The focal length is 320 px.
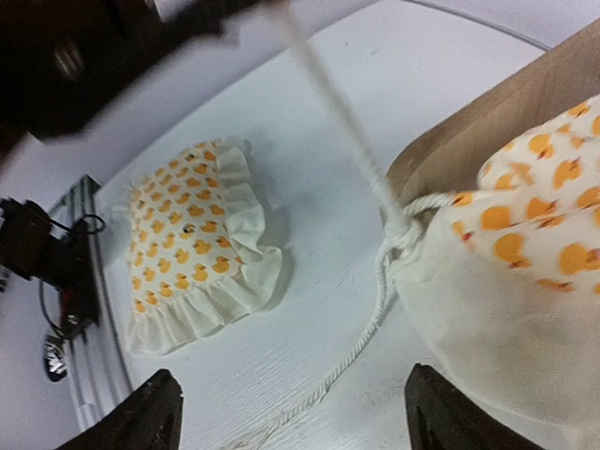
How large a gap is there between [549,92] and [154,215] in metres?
0.351

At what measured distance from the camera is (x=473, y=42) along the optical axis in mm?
386

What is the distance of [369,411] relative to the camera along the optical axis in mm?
212

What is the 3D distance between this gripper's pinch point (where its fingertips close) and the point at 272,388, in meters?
0.176

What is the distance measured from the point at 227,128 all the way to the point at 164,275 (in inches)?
9.93

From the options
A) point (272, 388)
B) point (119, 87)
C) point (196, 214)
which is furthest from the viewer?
point (196, 214)

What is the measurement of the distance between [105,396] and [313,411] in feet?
0.768

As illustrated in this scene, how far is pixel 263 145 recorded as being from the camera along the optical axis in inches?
15.87

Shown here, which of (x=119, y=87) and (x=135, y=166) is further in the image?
(x=135, y=166)

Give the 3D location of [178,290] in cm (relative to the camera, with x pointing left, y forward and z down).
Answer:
(10.7, 28.3, 6.0)

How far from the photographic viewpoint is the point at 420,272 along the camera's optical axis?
0.133m

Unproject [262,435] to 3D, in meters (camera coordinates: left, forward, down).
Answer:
(0.025, 0.226, 0.173)

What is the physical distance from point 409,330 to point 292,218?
160 millimetres

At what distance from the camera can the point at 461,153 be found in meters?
0.139

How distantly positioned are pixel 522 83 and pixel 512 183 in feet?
0.231

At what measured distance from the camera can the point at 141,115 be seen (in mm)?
484

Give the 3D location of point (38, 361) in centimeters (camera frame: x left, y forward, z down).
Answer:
(37.6, 34.3, 20.0)

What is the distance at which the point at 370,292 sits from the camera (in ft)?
0.859

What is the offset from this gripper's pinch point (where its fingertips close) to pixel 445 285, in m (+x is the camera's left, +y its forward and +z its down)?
(-0.061, 0.025, -0.027)

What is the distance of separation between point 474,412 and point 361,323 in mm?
192

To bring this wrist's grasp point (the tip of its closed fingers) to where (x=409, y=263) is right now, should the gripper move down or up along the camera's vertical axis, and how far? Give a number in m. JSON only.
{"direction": "up", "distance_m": 0.034}

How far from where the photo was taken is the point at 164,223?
304 millimetres

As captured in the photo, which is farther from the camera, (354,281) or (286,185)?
(286,185)

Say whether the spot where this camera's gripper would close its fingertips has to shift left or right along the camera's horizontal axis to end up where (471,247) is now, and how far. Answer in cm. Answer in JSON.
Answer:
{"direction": "right", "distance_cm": 6.6}

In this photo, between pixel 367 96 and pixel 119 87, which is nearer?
pixel 119 87

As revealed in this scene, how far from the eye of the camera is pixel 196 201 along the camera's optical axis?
314mm

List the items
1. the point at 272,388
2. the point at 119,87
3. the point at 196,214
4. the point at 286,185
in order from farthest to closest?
the point at 286,185
the point at 196,214
the point at 272,388
the point at 119,87
